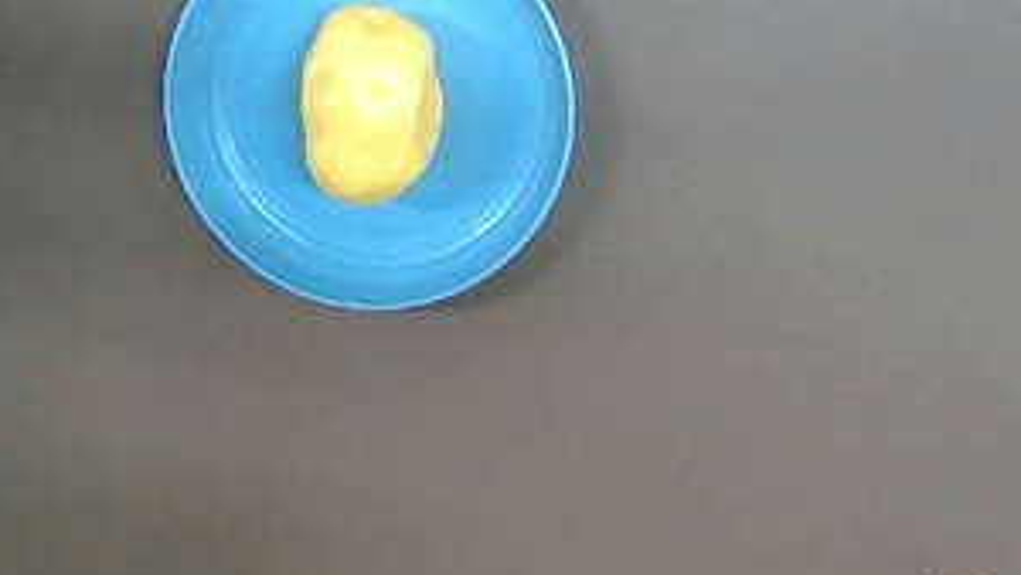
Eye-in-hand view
The physical width of the potato comes out to 7 centimetres.
Along its longest axis, the potato measures 9 centimetres.
